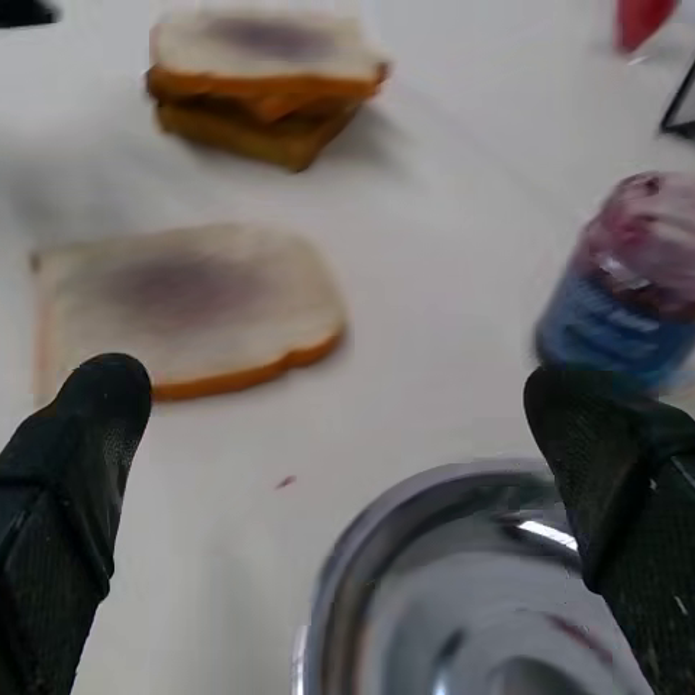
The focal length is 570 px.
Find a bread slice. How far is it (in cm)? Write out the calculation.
Position in the image: (222, 307)
Edges: (39, 330), (338, 295)
Span in the image = sqrt((338 - 39)^2 + (330 - 295)^2) = 301 px
Physical span ≈ 13.2 cm
Distance from the camera = focal length * physical span / span in the image = 570 * 13.2 / 301 = 25.0 cm
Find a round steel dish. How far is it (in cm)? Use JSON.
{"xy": [451, 592], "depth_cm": 17.6}
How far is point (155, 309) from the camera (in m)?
0.25
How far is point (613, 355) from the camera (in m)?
0.22
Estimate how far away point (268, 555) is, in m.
0.19
